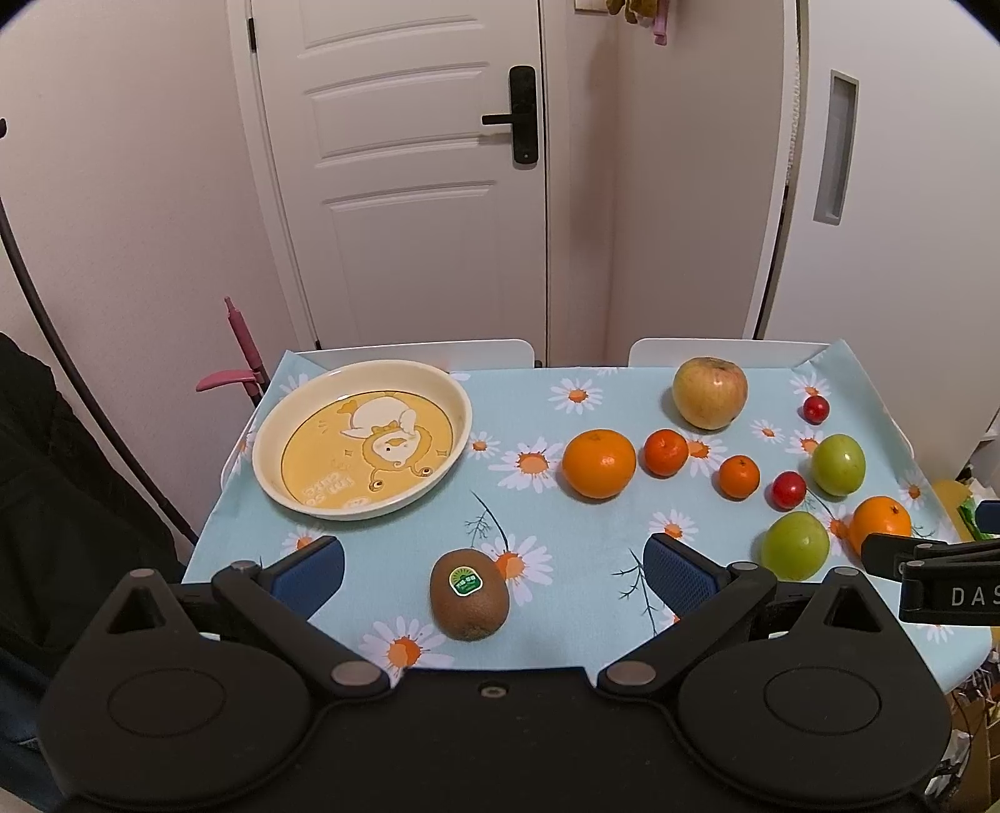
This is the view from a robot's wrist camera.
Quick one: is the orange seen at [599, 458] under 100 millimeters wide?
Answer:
Yes.
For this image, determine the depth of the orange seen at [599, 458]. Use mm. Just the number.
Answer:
348
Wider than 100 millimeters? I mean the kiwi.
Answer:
No.
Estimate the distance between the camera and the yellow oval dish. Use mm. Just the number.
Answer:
426
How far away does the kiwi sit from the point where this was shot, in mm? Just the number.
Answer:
270
